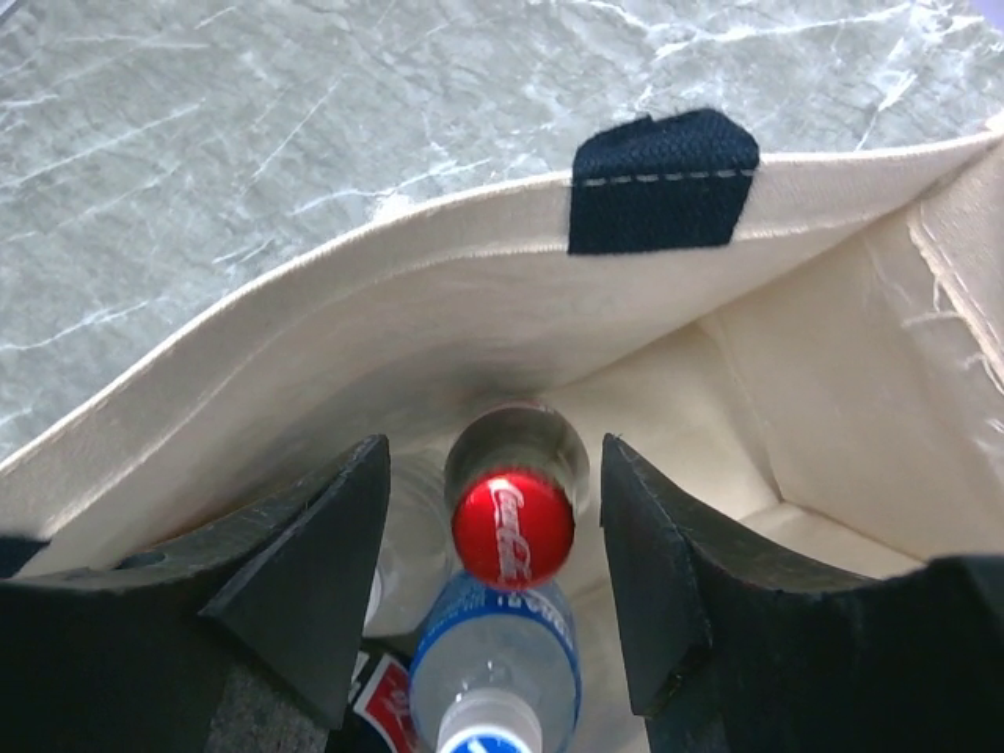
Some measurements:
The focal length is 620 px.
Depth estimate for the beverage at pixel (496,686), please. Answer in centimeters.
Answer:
Measured from the camera, the beverage at pixel (496,686) is 19.6 cm away.
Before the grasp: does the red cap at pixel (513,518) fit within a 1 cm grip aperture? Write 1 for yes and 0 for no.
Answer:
0
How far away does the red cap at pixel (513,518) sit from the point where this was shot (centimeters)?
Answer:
The camera's distance to the red cap at pixel (513,518) comes out to 13.2 cm.
